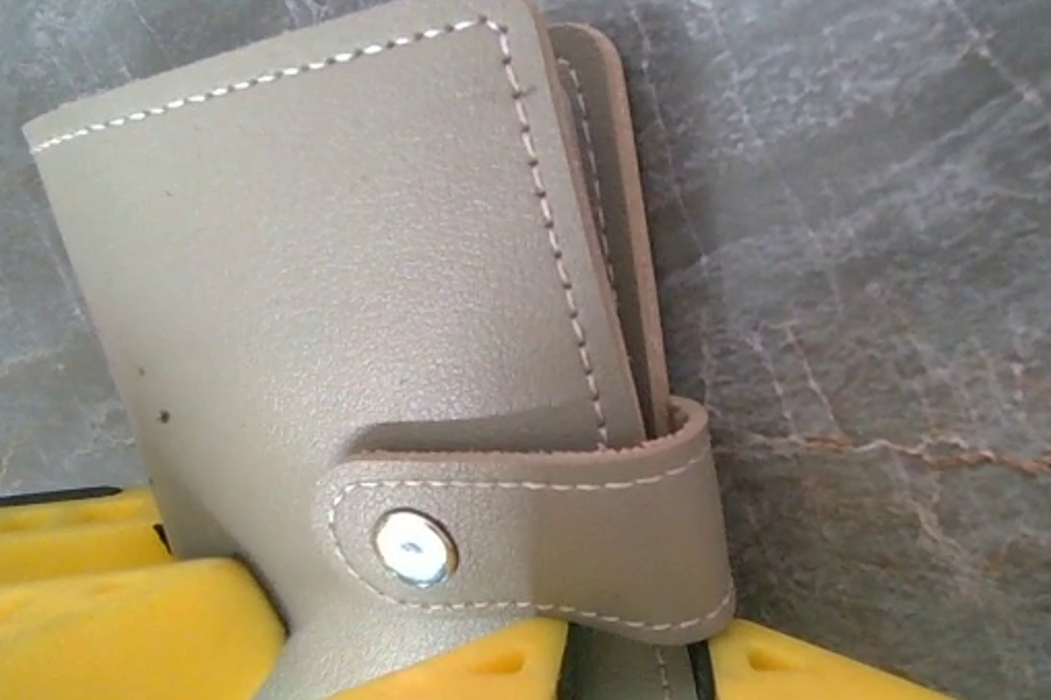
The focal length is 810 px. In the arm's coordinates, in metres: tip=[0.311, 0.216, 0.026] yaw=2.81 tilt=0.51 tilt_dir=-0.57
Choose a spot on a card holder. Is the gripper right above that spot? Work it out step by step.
Card holder: at (321, 255)
Spot straight below the gripper: (641, 654)
Error right in the picture ≈ -0.031 m
Error up in the picture ≈ 0.047 m
Picture right, in the arm's axes = (cos(yaw), sin(yaw)) = (cos(2.81), sin(2.81)) = (-0.946, 0.326)
Picture up, in the arm's axes = (-sin(yaw), cos(yaw)) = (-0.326, -0.946)
Move = error right · picture right + error up · picture up = -0.031 · (-0.946, 0.326) + 0.047 · (-0.326, -0.946) = (0.014, -0.055) m
New position = tip + move = (0.311, 0.216) + (0.014, -0.055) = (0.325, 0.161) m
Length of the move = √(0.014² + (-0.055)²) = 0.057 m
Lined up (within 0.02 m)? 0.057 ≥ 0.02, so no
